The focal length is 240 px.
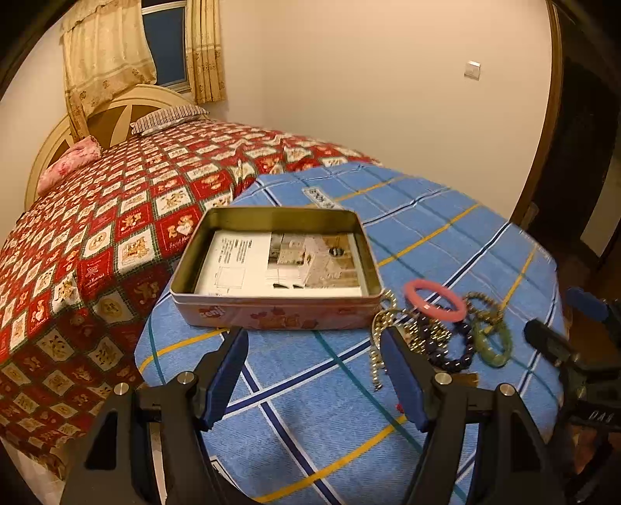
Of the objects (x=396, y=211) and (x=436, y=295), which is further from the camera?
(x=396, y=211)

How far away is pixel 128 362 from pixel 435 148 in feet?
5.310

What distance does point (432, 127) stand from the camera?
3.492 ft

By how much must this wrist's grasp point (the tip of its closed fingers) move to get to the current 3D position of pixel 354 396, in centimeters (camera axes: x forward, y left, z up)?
(4.6, -3.4, -7.2)

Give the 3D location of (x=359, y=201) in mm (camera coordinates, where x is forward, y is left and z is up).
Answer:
(404, -81, 117)

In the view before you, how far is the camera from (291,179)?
424 mm

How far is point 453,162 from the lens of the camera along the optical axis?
42.54 inches

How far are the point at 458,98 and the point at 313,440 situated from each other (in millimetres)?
1460

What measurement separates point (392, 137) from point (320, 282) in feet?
4.636

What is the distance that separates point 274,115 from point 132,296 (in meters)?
2.257

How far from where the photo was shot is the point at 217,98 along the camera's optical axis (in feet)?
5.391

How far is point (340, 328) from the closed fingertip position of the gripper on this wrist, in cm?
10.2

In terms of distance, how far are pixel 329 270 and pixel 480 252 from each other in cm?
25.0

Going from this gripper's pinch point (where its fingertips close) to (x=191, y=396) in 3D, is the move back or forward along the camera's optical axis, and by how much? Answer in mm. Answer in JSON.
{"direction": "back", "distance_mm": 65}

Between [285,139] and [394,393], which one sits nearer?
[394,393]

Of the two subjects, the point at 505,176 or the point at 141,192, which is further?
the point at 505,176

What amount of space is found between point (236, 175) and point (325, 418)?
19.11 inches

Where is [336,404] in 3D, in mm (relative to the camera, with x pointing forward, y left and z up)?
(170, -19, -111)

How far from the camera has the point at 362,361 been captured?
0.203 metres

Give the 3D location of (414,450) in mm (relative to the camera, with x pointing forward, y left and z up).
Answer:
(134, -79, -142)

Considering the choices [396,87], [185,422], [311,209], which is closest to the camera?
[185,422]

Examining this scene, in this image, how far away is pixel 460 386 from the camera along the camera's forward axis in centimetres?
6.5

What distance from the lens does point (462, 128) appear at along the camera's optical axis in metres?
0.932

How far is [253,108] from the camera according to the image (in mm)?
2037

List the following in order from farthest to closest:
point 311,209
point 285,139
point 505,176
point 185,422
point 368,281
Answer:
point 505,176 → point 285,139 → point 311,209 → point 368,281 → point 185,422

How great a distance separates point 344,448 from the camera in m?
0.141

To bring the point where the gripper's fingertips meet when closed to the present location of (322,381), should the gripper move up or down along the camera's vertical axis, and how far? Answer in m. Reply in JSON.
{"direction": "down", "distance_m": 0.061}
